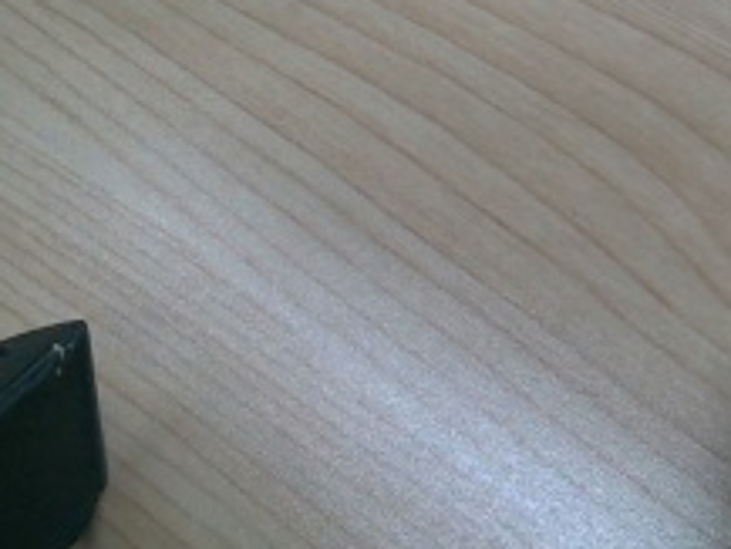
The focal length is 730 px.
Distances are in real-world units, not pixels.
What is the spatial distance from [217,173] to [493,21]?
58 mm

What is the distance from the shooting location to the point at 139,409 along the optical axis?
0.10 m

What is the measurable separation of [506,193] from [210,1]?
69 millimetres

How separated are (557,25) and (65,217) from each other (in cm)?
9.3

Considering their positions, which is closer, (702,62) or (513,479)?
(513,479)

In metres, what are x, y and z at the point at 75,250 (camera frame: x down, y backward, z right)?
(-0.004, -0.115, -0.045)

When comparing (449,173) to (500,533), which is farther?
(449,173)

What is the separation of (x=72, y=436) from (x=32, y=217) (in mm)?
52

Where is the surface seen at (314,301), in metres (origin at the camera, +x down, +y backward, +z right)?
(0.004, -0.109, -0.007)

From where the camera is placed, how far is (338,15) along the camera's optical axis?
0.454 ft

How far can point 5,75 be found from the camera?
13.4 cm

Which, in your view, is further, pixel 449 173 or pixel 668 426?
pixel 449 173

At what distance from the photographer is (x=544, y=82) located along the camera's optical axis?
0.13 meters

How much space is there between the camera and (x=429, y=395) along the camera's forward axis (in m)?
0.10

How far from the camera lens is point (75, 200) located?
120mm

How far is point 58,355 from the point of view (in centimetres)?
7.7

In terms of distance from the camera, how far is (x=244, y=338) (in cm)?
10.7

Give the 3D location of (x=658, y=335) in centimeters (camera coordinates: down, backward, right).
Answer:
(0.9, -10.5, 4.3)

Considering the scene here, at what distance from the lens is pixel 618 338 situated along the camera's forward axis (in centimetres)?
10.5

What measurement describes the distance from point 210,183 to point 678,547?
0.09 meters
